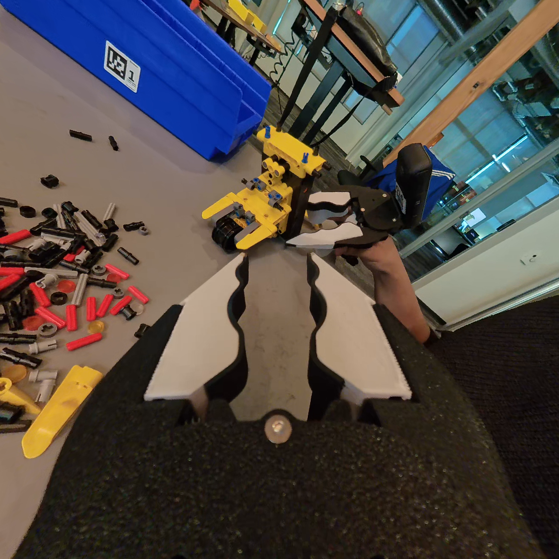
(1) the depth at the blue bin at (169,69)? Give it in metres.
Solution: 0.273 m
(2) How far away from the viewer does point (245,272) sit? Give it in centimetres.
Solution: 12.8 cm
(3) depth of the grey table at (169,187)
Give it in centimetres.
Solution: 26.0 cm
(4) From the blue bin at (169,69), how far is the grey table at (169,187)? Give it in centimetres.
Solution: 14.3 cm
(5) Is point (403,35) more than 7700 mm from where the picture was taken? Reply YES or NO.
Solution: NO
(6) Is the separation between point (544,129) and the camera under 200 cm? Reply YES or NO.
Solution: NO
